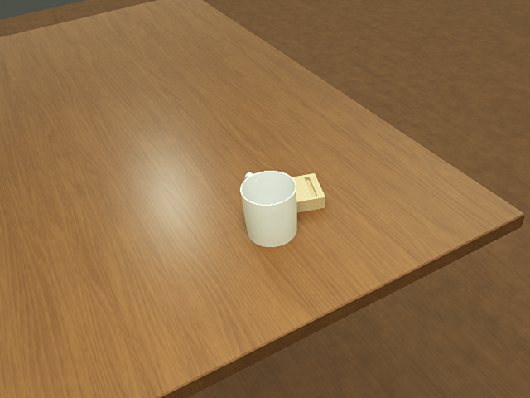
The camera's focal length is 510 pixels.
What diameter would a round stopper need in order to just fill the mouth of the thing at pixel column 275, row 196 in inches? 3.1
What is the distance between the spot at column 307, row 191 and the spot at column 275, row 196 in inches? 2.3
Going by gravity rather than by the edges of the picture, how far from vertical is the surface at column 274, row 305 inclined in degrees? 90
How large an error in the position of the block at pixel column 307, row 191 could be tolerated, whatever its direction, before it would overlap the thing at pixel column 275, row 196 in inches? 0.5
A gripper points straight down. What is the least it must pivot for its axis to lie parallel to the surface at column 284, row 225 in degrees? 2
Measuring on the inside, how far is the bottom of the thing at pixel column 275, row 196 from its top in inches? 3.0
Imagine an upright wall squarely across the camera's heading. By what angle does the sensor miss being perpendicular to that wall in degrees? 51
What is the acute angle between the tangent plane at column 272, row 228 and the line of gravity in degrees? 2
